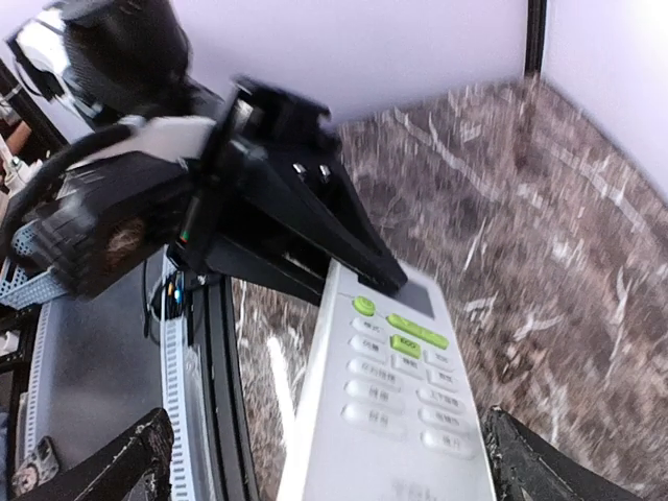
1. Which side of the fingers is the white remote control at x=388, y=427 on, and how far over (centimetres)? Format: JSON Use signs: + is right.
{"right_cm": 1.6}
